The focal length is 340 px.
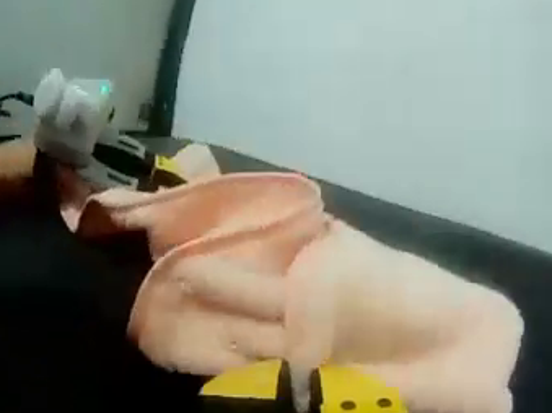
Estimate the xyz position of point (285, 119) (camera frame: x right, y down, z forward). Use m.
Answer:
(0.020, -0.194, 0.749)

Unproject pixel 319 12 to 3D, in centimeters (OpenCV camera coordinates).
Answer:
(8.7, -42.1, 65.5)

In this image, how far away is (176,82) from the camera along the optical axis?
93.4 cm

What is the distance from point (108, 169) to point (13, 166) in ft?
0.354

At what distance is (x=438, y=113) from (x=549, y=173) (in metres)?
0.232

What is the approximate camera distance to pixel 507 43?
1.485ft

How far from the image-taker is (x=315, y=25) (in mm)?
667

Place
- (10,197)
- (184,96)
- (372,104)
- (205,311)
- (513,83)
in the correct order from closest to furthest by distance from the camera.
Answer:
(205,311)
(10,197)
(513,83)
(372,104)
(184,96)

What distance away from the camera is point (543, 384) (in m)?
0.158

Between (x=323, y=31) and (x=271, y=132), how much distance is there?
0.258 m

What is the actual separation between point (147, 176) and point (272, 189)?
0.236 m

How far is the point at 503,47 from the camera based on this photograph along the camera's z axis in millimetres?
459

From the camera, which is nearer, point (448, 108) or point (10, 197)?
point (10, 197)

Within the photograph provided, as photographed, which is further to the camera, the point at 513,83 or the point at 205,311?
the point at 513,83

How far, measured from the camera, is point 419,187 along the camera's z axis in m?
0.599

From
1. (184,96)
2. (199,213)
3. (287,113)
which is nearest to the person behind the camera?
(199,213)

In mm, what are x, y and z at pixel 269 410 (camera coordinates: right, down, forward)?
(-3, 54, 79)

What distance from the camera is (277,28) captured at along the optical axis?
0.722 metres

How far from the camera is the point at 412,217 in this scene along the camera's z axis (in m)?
0.538

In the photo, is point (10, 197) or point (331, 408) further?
point (10, 197)

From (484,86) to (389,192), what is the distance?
27.2 cm

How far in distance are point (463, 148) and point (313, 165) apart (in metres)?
0.313

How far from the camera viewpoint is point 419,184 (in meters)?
0.598
